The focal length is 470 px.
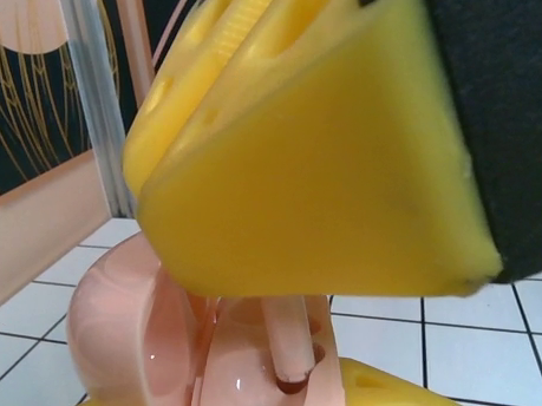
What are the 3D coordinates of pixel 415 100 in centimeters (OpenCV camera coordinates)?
(1.2, -0.8, 3.9)

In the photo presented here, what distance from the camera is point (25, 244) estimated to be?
0.648 m

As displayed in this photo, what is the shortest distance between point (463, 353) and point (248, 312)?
1.382ft

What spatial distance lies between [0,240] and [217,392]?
645mm

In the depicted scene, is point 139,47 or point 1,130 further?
point 139,47

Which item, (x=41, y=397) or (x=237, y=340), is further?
(x=41, y=397)

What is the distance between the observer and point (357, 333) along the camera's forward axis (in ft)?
1.563

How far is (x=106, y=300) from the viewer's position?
6.0 cm

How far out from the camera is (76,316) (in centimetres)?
6.0

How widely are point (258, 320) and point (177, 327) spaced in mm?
17

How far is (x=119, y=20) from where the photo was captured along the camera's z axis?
0.723 m

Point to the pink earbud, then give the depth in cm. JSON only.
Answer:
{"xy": [292, 354], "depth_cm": 6.8}

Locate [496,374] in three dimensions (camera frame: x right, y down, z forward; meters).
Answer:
(0.201, 0.153, 0.412)

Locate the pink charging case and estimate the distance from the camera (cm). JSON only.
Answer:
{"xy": [255, 399], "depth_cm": 6.5}

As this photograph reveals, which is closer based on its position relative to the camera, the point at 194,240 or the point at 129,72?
the point at 194,240

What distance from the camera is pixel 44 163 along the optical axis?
2.233 ft

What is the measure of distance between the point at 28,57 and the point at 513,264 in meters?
0.729

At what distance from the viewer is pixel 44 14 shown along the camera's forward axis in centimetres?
67.1

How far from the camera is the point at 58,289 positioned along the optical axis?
59.4 centimetres
